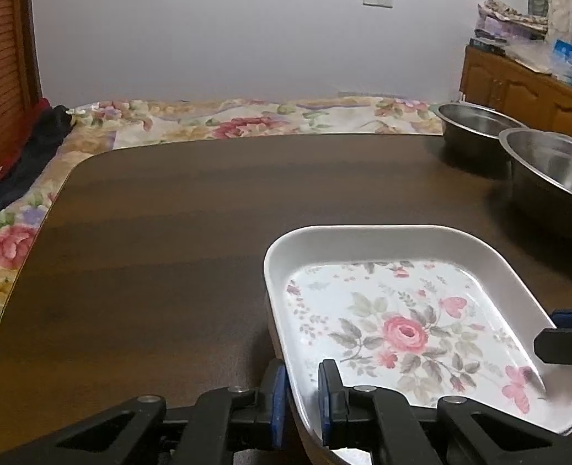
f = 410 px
Q1. In terms of depth, which comes first from the camera: the spot at pixel column 94, row 145 or the spot at pixel column 338, row 397?
A1. the spot at pixel column 338, row 397

Q2. In terms of depth, which comes first from the camera: the spot at pixel column 196, row 381 or the spot at pixel column 196, row 35?
A2. the spot at pixel column 196, row 381

Q3. In terms of depth, which comes first from the camera: the spot at pixel column 366, row 4 or the spot at pixel column 4, row 123?
A3. the spot at pixel column 4, row 123

Q4. What distance is there between the spot at pixel column 196, row 35 and the spot at pixel column 4, row 123? I need it in cm.
A4. roughly 126 centimeters

